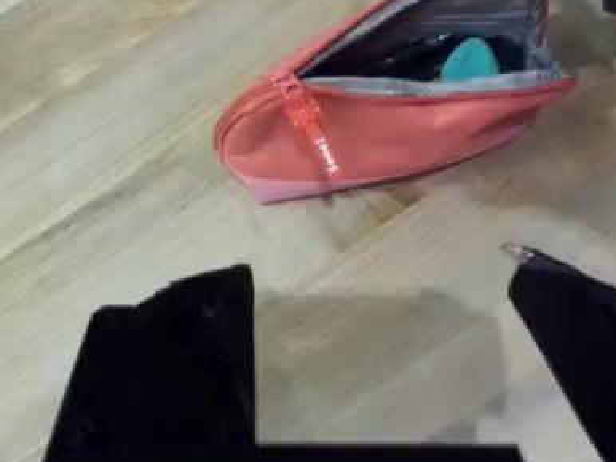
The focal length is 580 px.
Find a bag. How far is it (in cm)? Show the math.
Pixel: (348, 120)
Edge pixels: (221, 159), (542, 30)
Span in the image = sqrt((542 - 221)**2 + (159 - 30)**2) = 346 px
Real span ~ 22.9 cm
Depth = focal length * real span / span in the image = 580 * 22.9 / 346 = 38.4 cm
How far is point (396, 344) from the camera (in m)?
0.40
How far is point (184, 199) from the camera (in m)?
0.44
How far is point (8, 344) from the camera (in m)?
0.43
